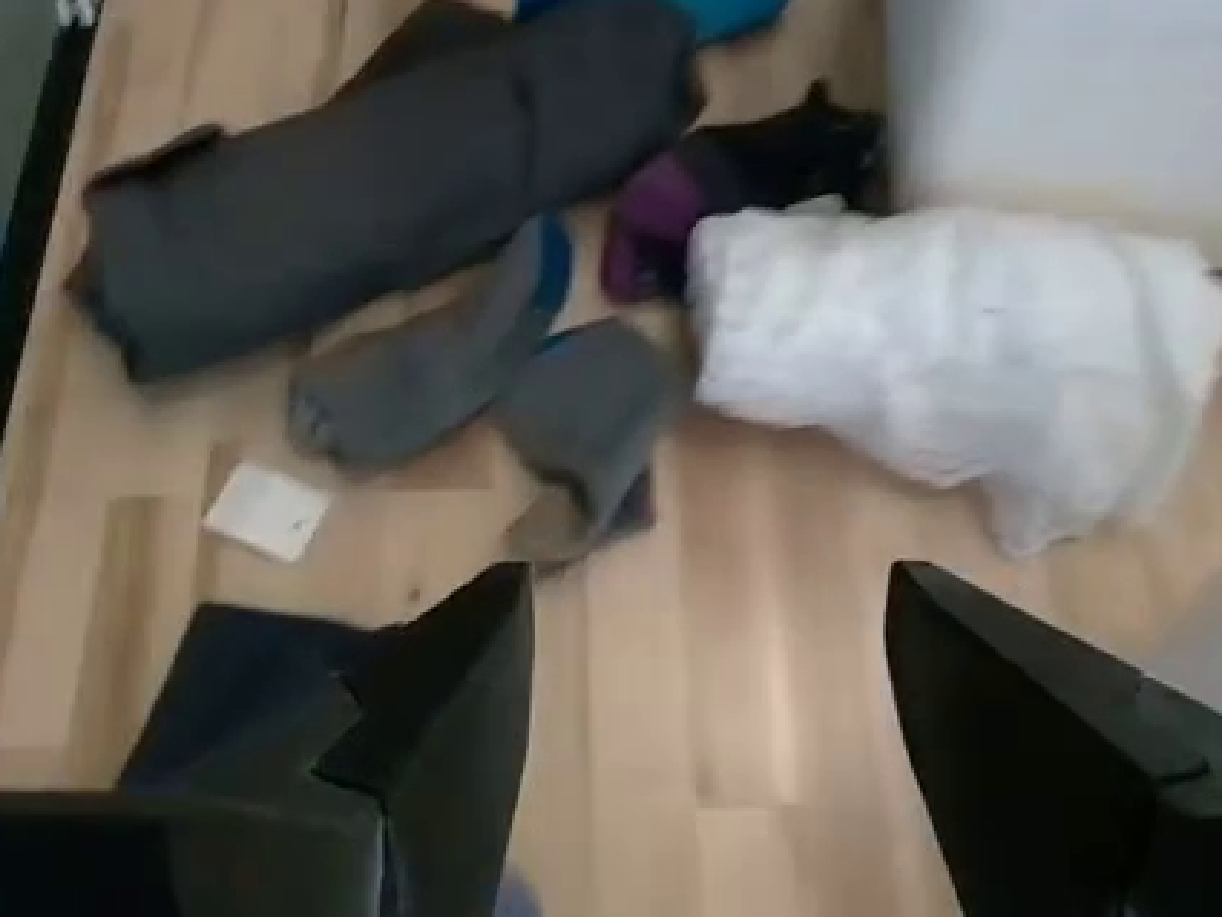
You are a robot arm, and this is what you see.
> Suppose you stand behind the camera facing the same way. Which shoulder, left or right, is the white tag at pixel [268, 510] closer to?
Left.
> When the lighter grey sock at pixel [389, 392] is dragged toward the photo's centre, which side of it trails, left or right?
Left.
